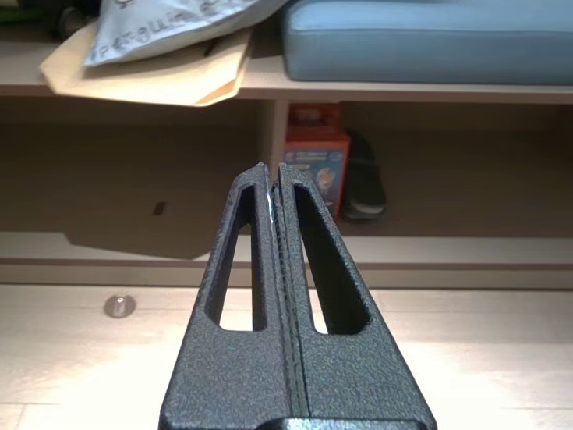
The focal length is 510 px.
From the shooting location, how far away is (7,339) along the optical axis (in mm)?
846

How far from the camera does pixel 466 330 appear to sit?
3.179 ft

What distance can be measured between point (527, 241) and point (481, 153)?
0.32 meters

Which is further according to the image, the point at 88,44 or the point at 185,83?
the point at 88,44

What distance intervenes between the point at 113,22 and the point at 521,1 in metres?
0.62

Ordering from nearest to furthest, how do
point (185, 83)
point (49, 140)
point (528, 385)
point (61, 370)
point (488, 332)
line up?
point (185, 83)
point (61, 370)
point (528, 385)
point (488, 332)
point (49, 140)

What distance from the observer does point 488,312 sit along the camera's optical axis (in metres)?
1.01

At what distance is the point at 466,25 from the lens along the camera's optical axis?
0.74 m

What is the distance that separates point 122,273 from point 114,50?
42.2 cm

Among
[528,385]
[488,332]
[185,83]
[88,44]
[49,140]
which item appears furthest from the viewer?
[49,140]

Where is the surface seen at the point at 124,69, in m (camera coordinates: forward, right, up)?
(0.729, -0.239, 0.217)

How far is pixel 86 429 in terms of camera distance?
75.0 cm

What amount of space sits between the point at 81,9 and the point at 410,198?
0.75 m

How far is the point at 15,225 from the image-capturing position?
0.96 m

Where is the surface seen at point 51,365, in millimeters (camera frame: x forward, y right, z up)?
(820, -394, -253)

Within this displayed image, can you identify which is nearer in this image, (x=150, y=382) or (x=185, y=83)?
(x=185, y=83)

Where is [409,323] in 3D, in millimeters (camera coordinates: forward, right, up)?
(968, 222, -197)

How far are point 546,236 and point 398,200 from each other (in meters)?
0.29

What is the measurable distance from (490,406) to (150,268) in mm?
614

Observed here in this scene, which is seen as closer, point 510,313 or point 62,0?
point 62,0

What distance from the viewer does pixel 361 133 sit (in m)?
1.32

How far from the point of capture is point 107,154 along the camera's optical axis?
117.0 cm

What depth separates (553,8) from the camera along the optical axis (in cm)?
79.6
